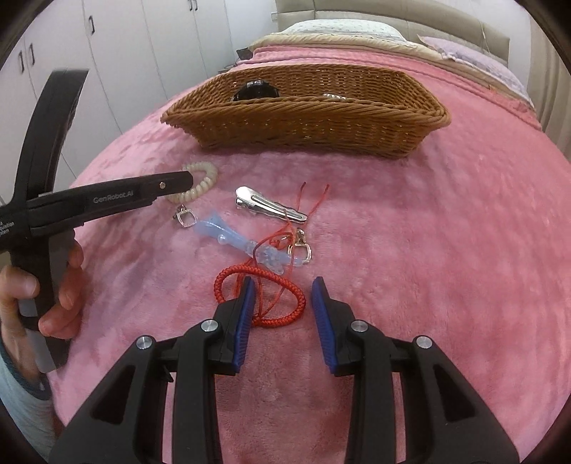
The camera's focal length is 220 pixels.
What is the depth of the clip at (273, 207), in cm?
15.8
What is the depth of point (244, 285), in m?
0.108
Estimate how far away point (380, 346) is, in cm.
6.2
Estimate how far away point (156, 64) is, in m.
0.864
